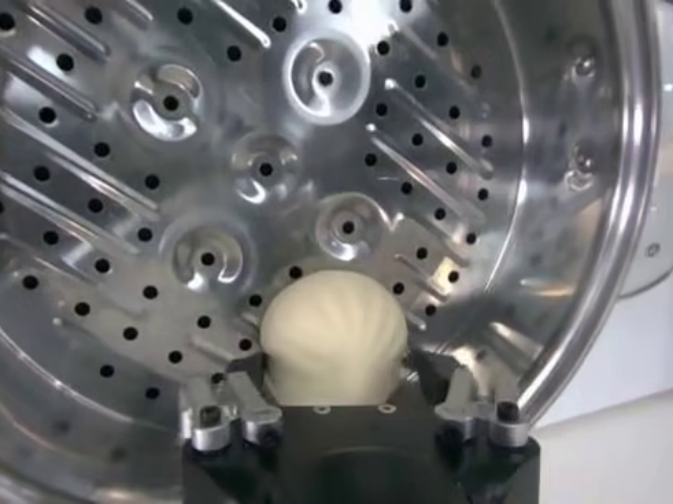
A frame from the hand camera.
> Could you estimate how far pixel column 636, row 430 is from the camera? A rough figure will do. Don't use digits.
Forty-seven centimetres.
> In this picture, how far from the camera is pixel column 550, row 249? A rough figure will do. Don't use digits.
Twenty-three centimetres.
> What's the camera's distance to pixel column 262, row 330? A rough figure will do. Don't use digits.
Twenty-three centimetres.
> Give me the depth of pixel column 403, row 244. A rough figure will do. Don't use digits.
Twenty-four centimetres.
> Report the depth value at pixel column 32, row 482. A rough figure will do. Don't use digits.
Fifteen centimetres.
